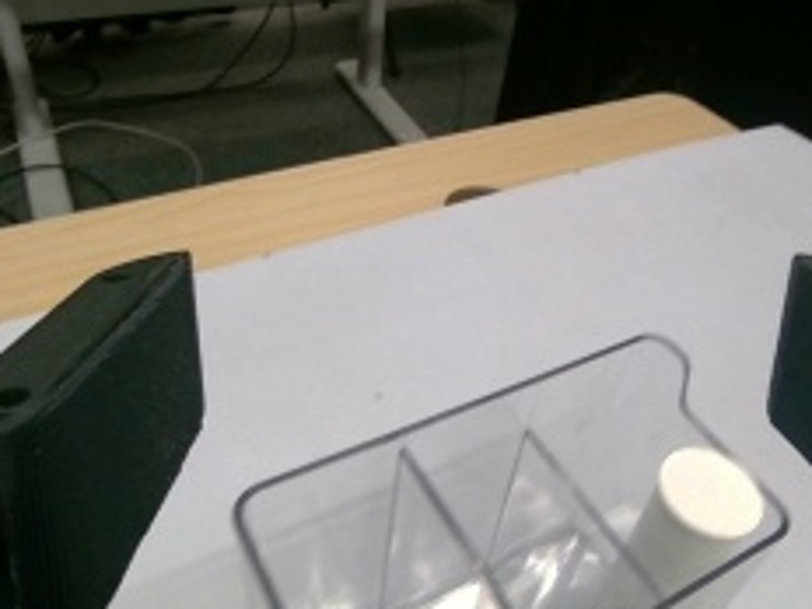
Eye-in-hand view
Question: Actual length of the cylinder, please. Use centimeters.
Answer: 3.6 centimeters

